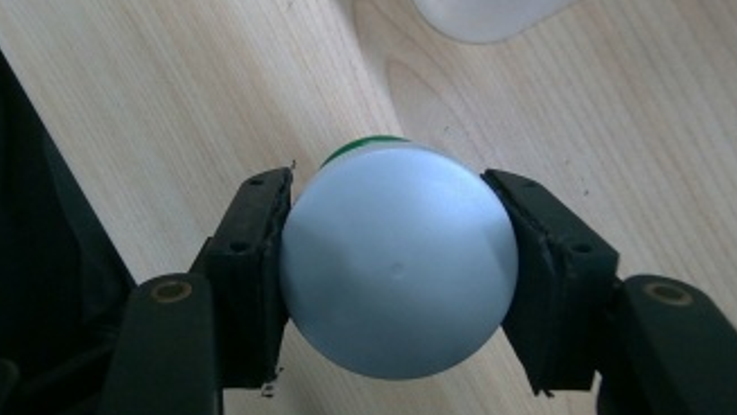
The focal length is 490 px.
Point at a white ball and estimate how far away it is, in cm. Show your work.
Location: (397, 260)
Edges: (291, 209), (502, 315)
Size in pixels = √((502 - 291)² + (315 - 209)²) = 236 px
True size ≈ 3.9 cm
Depth = focal length × true size / size in pixels = 490 × 3.9 / 236 = 8.1 cm
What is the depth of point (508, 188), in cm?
9.4
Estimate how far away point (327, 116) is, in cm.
19.3
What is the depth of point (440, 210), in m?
0.080
